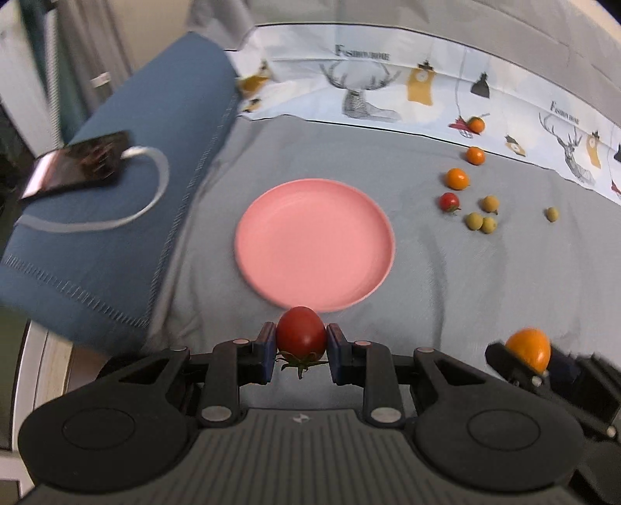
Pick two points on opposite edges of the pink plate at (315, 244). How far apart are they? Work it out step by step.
Physical span ≈ 19.9 cm
Opposite edges: (236, 235), (394, 254)
Span in pixels = sqrt((394 - 236)^2 + (254 - 235)^2) = 159 px
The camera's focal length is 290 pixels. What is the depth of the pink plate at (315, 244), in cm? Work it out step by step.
Depth = focal length * physical span / span in pixels = 290 * 19.9 / 159 = 36.3 cm
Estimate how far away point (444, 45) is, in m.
0.452
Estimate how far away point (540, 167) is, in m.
0.469
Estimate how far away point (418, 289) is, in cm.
34.6
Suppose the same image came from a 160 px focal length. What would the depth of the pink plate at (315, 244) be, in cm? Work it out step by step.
Depth = focal length * physical span / span in pixels = 160 * 19.9 / 159 = 20.0 cm
